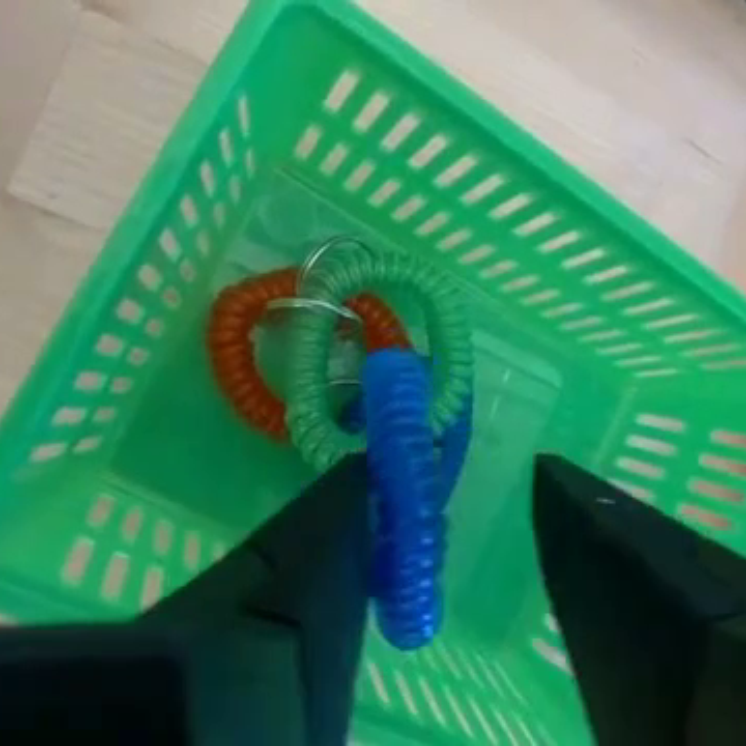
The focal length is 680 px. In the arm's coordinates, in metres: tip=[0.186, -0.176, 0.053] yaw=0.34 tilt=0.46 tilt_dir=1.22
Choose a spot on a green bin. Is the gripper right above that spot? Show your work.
Green bin: pixel (641, 376)
Where the gripper would land: (355, 437)
Error right in the image ≈ 0.082 m
Error up in the image ≈ 0.016 m
Image right, in the arm's axes = (cos(yaw), sin(yaw)) = (cos(0.34), sin(0.34)) = (0.943, 0.333)
Image up, in the arm's axes = (-sin(yaw), cos(yaw)) = (-0.333, 0.943)
Move = error right × image right + error up × image up = 0.082 × (0.943, 0.333) + 0.016 × (-0.333, 0.943) = (0.072, 0.042) m
Goal = tip + move = (0.186, -0.176) + (0.072, 0.042) = (0.258, -0.134) m
Length of the move = √(0.072² + 0.042²) = 0.083 m
Lined up (within 0.02 m)? 0.083 ≥ 0.02, so no
